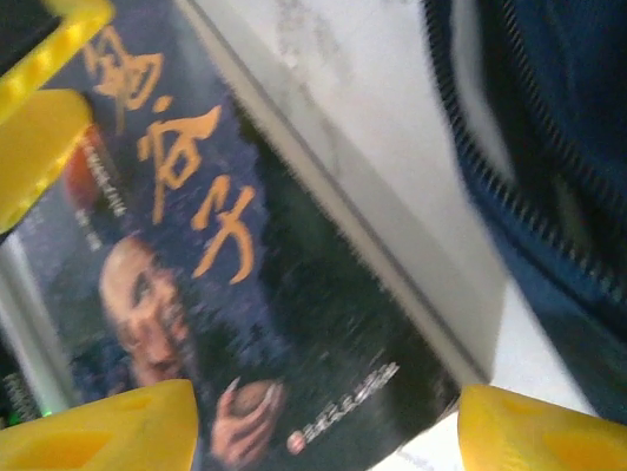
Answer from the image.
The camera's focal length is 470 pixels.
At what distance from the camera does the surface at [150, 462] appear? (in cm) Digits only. 7.4
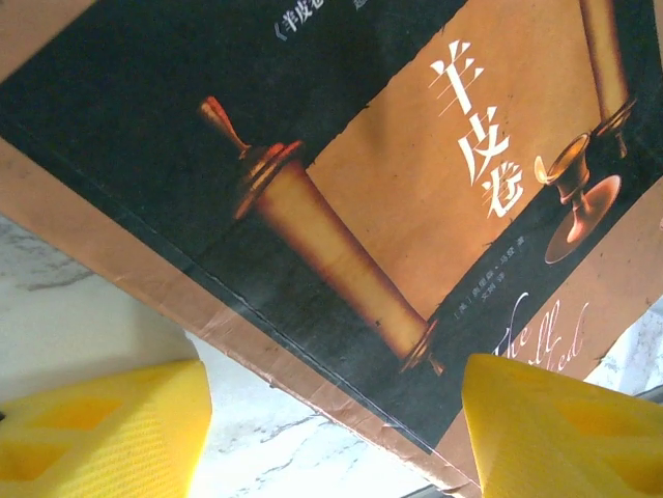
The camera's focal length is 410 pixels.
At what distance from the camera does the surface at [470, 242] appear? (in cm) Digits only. 10.4
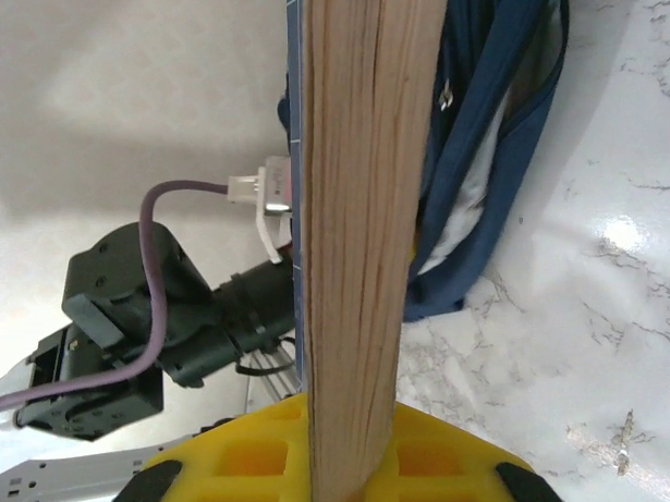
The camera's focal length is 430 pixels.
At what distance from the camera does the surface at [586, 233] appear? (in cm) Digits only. 24.4
